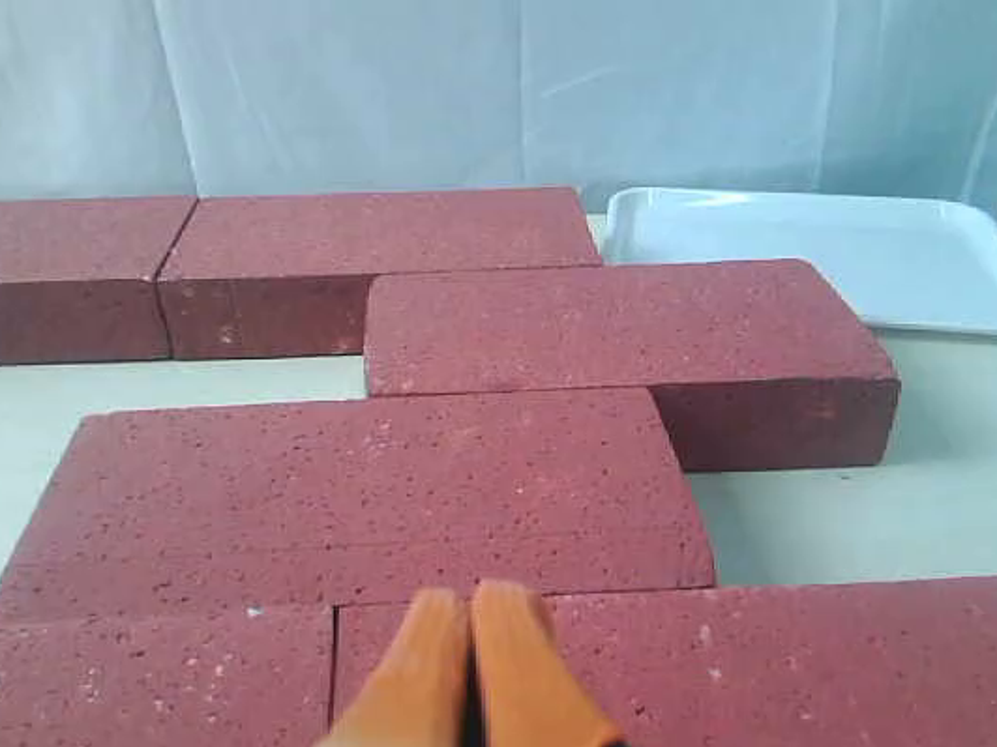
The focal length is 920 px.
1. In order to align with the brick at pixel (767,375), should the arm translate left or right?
Right, no doubt.
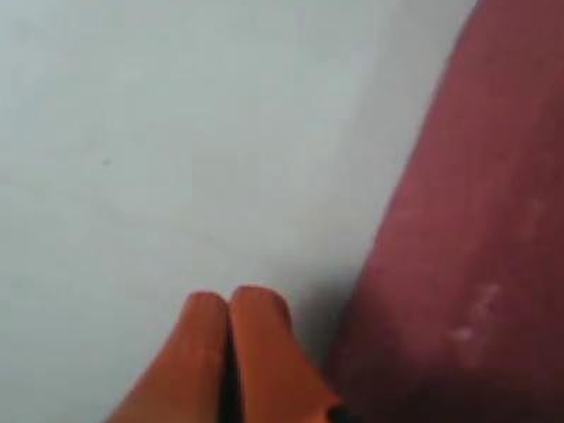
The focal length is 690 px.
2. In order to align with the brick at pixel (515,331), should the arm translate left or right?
Right, no doubt.
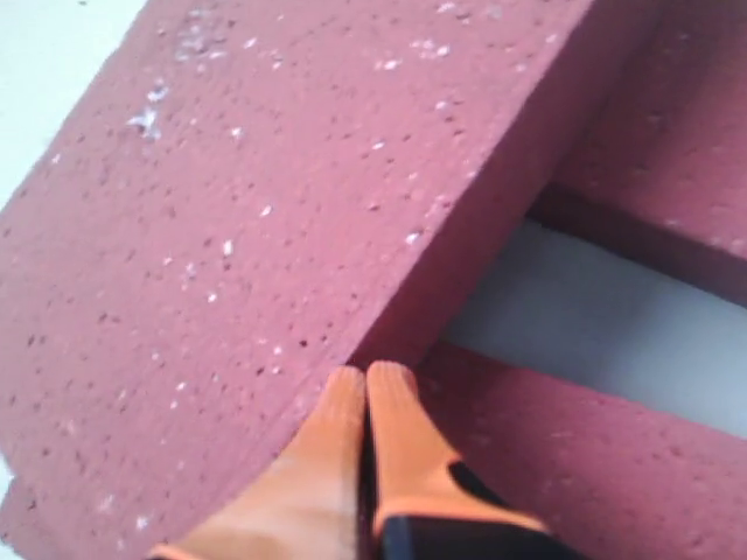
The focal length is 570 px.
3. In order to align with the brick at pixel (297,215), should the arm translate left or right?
Left, no doubt.
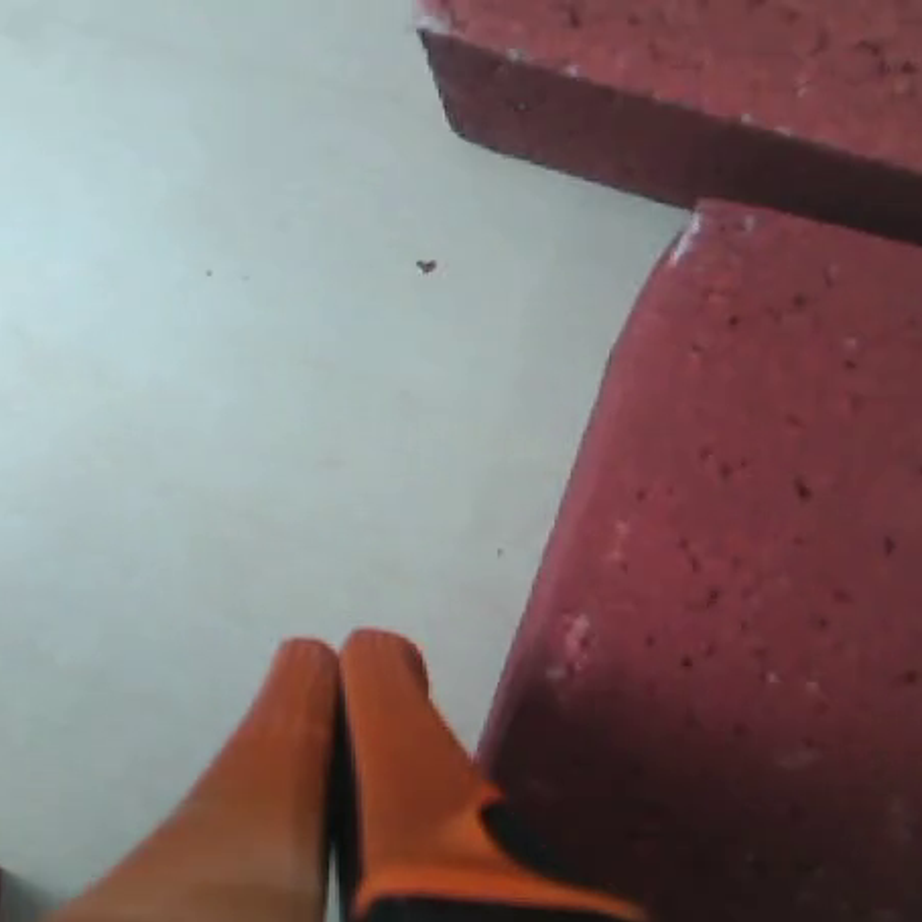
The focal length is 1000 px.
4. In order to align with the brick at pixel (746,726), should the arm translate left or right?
Right, no doubt.
